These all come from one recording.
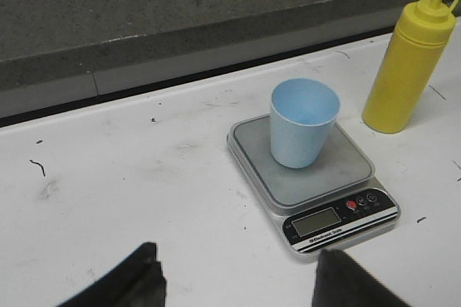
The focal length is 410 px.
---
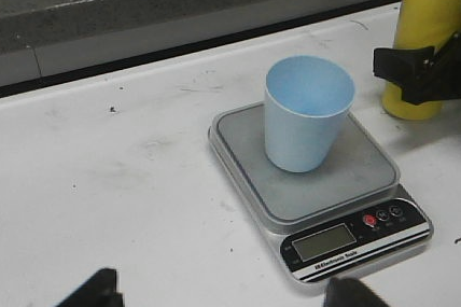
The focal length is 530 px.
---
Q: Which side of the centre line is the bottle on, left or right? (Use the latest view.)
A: Right
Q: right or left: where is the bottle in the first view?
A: Right
